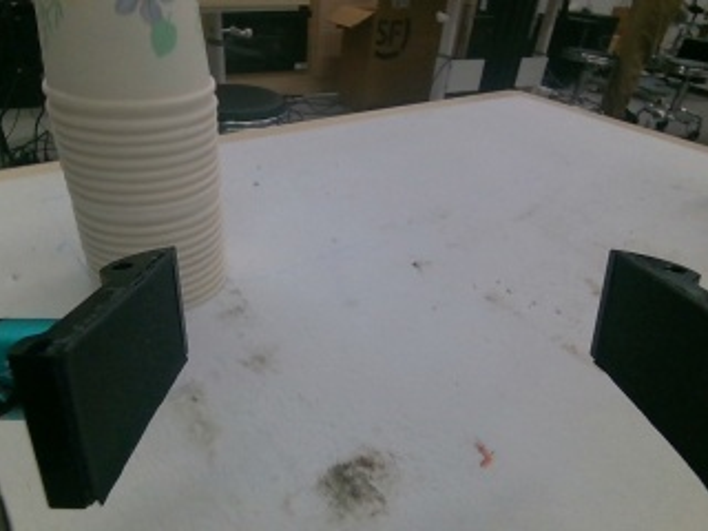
Query: How far does the point at (633, 277) lie from the point of view of this shot? Reply in plain English.
Result: The camera sees the point at (633, 277) at a depth of 0.091 meters.
Query: Estimate the camera's range to the point at (341, 240). Reply in plain English.
Result: The photo places the point at (341, 240) at a depth of 0.323 meters.
Query: Estimate depth: the point at (125, 144). Reply in plain English.
Result: The point at (125, 144) sits 0.195 meters from the camera.
Query: Verify: the point at (352, 186) has smaller depth from the camera than the point at (569, 127).
Result: yes
Query: If you measured from the camera, would the point at (129, 313) or the point at (7, 27) be closer? Reply in plain English.
Result: For the point at (129, 313) versus the point at (7, 27), closer to the camera is the point at (129, 313).
